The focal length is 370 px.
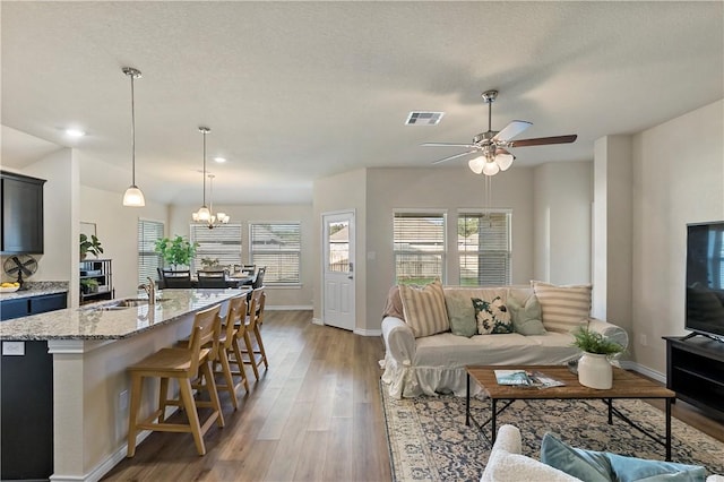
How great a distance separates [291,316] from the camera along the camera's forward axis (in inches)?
295

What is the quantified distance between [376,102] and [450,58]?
2.91 ft

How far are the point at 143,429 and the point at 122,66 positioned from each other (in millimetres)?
2455

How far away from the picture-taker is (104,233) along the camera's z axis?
6.26m

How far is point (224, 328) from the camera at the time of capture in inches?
141

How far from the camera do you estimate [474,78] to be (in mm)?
2775

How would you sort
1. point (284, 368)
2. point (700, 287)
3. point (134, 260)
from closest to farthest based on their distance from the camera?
point (700, 287) → point (284, 368) → point (134, 260)

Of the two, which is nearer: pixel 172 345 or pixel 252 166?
pixel 172 345

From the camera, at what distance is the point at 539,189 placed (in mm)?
5824

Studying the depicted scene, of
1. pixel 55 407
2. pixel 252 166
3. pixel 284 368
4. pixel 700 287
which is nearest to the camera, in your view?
pixel 55 407

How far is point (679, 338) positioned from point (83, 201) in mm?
7719

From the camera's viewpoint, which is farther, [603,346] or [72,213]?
[72,213]

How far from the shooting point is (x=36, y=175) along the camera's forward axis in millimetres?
4621

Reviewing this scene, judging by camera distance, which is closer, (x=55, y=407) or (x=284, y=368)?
(x=55, y=407)

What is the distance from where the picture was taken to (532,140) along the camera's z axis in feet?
10.1

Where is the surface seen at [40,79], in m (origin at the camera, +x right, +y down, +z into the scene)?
(-2.42, -1.21, 2.77)

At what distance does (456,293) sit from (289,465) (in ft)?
7.87

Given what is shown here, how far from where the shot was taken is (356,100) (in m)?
3.17

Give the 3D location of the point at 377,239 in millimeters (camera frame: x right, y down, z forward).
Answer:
(244, -27, 5891)

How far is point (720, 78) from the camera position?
2.79 m

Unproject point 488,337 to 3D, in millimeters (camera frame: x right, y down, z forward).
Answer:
(1207, 926, 3525)

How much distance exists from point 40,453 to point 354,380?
245 centimetres

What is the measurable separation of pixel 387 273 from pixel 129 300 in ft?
11.7
